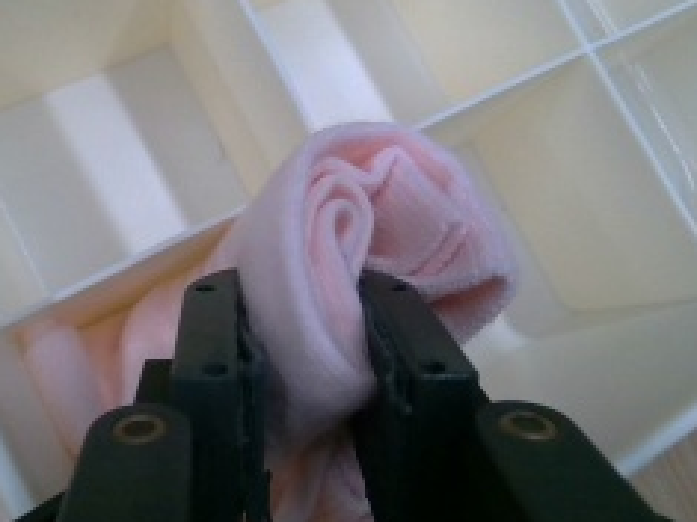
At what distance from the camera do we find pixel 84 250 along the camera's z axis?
14.4 centimetres

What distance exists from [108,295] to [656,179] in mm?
113

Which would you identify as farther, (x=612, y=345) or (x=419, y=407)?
(x=612, y=345)

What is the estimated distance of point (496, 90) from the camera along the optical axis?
0.141 meters

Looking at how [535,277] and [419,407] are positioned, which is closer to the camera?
[419,407]

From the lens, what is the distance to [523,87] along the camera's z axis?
0.150m

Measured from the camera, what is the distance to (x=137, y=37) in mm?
148

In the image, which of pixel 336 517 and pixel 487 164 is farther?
pixel 487 164

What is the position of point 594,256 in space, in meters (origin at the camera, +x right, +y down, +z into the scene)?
(0.058, -0.001, 0.167)

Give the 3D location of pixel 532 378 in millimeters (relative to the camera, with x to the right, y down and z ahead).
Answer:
(43, 28, 163)

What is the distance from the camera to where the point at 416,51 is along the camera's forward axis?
185mm

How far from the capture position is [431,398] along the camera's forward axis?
7.4 centimetres

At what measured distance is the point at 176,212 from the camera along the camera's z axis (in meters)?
0.153

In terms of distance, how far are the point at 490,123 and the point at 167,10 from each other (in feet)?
0.280

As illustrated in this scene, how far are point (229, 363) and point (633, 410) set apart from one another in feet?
0.225

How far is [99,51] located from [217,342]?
0.100m

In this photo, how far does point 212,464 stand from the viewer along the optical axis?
7.1 centimetres
